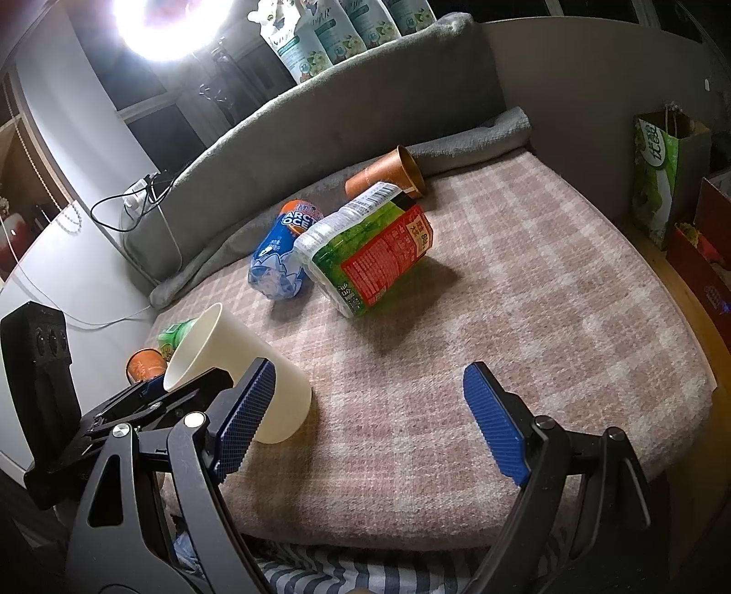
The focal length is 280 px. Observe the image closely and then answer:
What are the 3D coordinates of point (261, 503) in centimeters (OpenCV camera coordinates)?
(-8.2, 16.7, 16.1)

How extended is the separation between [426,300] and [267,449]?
7.22 inches

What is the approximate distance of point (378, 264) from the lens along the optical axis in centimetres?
21.2

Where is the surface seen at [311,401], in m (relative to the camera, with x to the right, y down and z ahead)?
(-0.044, 0.090, 0.210)

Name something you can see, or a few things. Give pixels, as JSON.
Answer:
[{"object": "cup", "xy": [238, 370]}]

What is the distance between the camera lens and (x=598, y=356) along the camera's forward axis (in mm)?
129

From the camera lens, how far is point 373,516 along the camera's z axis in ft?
0.429

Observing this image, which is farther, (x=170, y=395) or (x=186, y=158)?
(x=186, y=158)

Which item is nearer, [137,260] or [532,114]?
[532,114]

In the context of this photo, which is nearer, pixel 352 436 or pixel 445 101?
pixel 352 436

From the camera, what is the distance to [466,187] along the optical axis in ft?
1.016

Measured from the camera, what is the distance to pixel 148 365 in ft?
0.920

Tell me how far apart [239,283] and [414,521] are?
0.412m

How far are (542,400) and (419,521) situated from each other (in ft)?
0.331

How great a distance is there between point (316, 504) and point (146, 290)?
73.2cm

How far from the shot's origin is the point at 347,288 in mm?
204

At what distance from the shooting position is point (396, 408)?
0.582ft

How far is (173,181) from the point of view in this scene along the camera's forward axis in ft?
1.368
